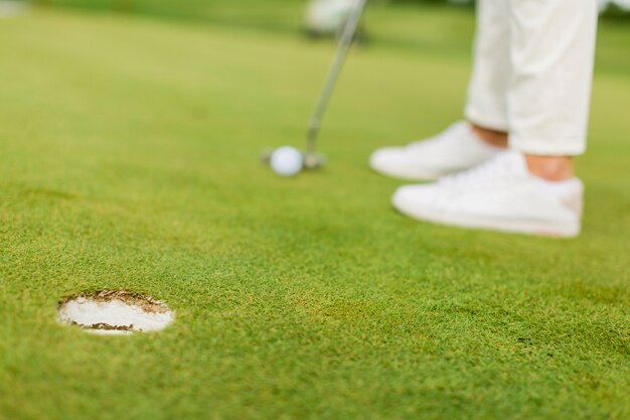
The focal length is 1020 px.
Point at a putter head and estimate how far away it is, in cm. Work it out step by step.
Position in the image: (306, 157)
Edge pixels: (261, 156), (325, 161)
Size in the image = √((325 - 261)² + (161 - 156)²) = 64 px
Real size ≈ 9.9 cm
Depth = focal length · real size / size in the image = 1020 · 9.9 / 64 = 157.8 cm
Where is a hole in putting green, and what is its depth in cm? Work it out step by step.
Position in the image: (115, 312)
Edge pixels: (57, 309), (173, 315)
Size in the image = √((173 - 57)² + (315 - 309)²) = 116 px
Real size ≈ 11.5 cm
Depth = focal length · real size / size in the image = 1020 · 11.5 / 116 = 101.1 cm
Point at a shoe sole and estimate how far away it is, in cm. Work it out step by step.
Position in the image: (487, 224)
Edge pixels: (395, 207), (578, 234)
Size in the image = √((578 - 395)² + (234 - 207)²) = 185 px
Real size ≈ 24.3 cm
Depth = focal length · real size / size in the image = 1020 · 24.3 / 185 = 134.0 cm
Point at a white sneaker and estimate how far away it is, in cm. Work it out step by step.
Position in the image: (498, 199)
Edge pixels: (394, 195), (581, 203)
Size in the image = √((581 - 394)² + (203 - 195)²) = 187 px
Real size ≈ 24.6 cm
Depth = focal length · real size / size in the image = 1020 · 24.6 / 187 = 134.2 cm
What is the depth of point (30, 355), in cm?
91.3
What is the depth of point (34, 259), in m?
1.058
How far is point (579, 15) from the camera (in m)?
1.269
